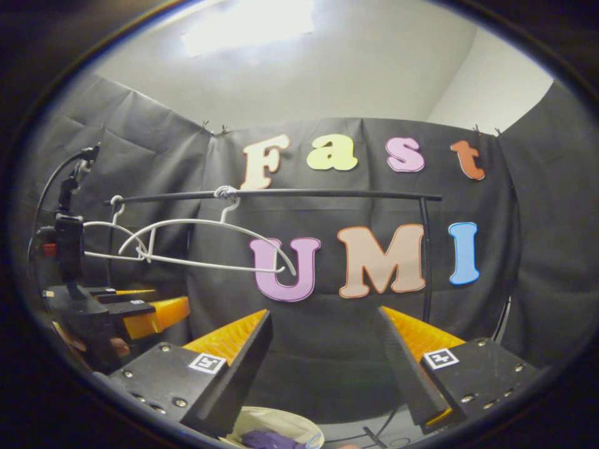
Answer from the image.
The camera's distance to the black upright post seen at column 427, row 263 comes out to 38.0 cm.
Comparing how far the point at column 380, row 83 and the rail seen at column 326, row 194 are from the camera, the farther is the point at column 380, row 83.
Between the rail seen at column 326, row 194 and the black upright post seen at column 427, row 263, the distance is 29.6 cm.
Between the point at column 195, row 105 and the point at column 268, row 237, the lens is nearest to the point at column 268, row 237.
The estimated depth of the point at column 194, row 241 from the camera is 84.4 cm.
